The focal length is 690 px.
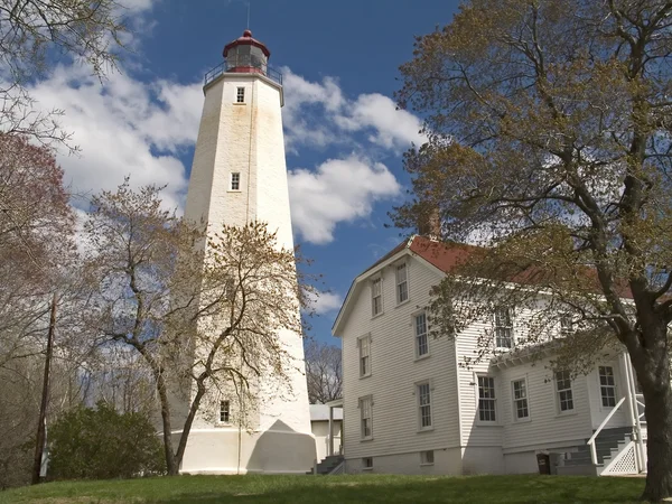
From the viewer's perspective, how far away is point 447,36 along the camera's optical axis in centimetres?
1289

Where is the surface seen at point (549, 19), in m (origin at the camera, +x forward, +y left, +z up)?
(12.84, -4.00, 4.35)

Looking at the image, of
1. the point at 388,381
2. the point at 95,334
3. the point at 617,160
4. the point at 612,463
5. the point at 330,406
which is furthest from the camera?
the point at 330,406

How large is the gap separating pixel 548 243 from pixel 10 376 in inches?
977

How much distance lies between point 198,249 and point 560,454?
14088 millimetres

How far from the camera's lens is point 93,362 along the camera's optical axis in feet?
66.1

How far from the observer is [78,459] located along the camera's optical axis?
20234 mm

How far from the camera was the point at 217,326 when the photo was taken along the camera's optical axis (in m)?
21.4

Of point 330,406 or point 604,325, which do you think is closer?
point 604,325

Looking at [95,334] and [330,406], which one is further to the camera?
[330,406]

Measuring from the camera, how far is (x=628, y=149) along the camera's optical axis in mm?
11719

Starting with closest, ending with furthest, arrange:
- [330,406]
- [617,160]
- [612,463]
[617,160]
[612,463]
[330,406]

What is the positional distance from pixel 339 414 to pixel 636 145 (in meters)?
27.3

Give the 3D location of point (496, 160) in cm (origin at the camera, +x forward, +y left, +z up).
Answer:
(1141, -267, 152)

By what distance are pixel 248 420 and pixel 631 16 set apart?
16.8 m

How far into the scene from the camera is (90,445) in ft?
67.0

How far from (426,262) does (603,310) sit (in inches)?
526

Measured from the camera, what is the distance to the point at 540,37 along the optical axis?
43.0 feet

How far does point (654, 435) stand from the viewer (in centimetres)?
1120

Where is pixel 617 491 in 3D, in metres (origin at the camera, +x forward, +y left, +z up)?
(12.29, -5.05, -4.28)

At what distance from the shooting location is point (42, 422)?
19938 mm

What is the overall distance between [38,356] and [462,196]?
21.3 m

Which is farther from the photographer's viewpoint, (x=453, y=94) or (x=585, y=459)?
(x=585, y=459)
